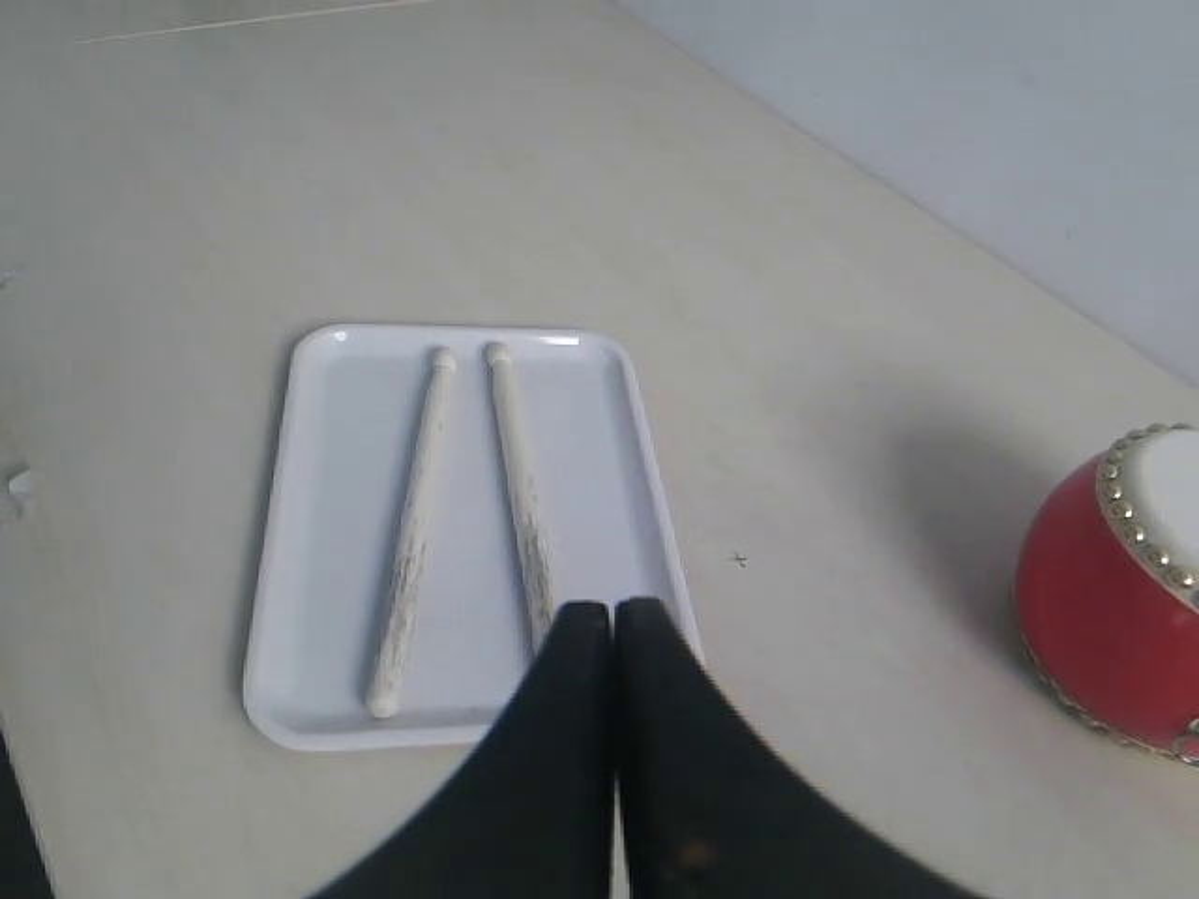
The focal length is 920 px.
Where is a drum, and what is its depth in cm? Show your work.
Pixel: (1123, 600)
Opposite edges: (1106, 450), (1106, 731)
Size in the image = 731 - 450 = 281 px
Actual size: about 12.4 cm
Depth = focal length * actual size / size in the image = 920 * 12.4 / 281 = 40.6 cm
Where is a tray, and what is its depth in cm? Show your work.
Pixel: (325, 544)
Opposite edges: (265, 537), (673, 537)
Size in the image = 673 - 265 = 408 px
Actual size: about 19.6 cm
Depth = focal length * actual size / size in the image = 920 * 19.6 / 408 = 44.2 cm
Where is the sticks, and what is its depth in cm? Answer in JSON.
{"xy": [413, 529], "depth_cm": 45.0}
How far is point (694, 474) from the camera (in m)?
0.508
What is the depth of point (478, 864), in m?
0.065
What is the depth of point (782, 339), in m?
0.606
